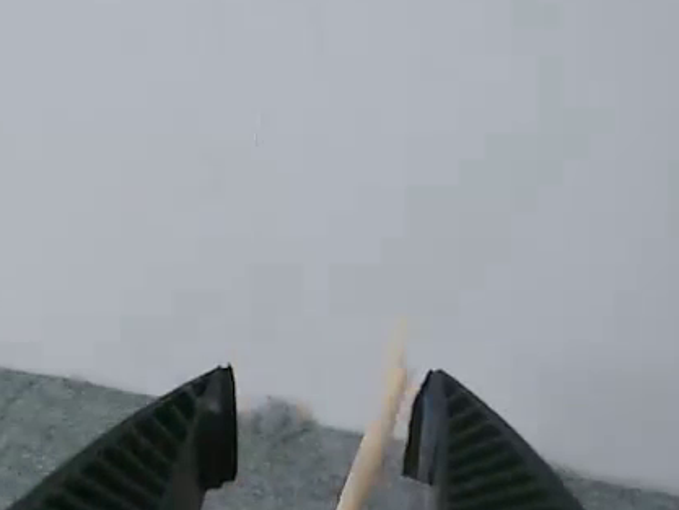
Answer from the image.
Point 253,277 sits 15.8 in from the camera.
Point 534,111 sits 12.8 in from the camera.
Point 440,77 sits 12.9 in from the camera.
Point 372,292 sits 15.2 in from the camera.
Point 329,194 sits 14.5 in from the camera.
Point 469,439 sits 4.1 in from the camera.
